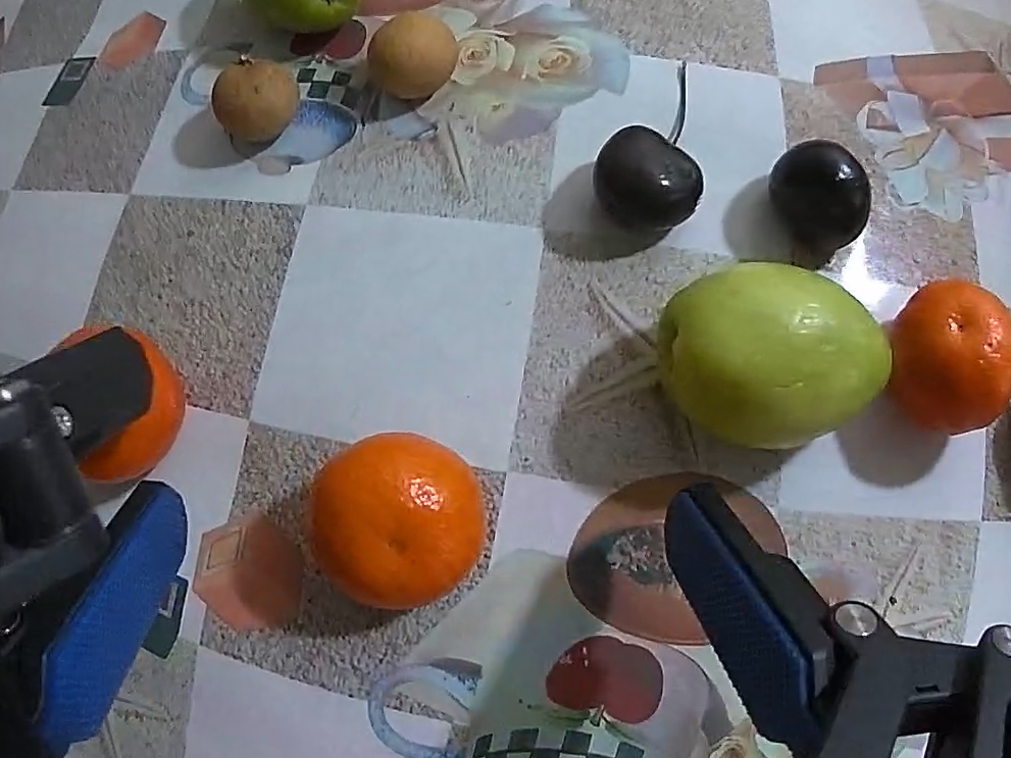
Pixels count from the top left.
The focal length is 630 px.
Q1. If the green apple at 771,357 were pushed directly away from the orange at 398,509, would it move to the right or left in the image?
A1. right

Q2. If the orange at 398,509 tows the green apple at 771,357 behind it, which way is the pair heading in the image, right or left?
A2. left

